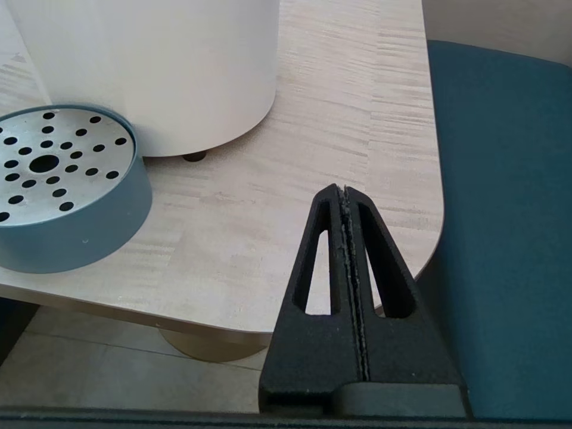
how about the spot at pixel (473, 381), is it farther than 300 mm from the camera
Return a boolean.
True
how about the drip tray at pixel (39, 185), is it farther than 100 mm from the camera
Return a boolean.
True
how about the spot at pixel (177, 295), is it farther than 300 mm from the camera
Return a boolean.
False
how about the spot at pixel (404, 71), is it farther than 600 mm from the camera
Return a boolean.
False
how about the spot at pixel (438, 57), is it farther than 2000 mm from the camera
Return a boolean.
False
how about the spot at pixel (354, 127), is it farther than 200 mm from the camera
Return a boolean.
True
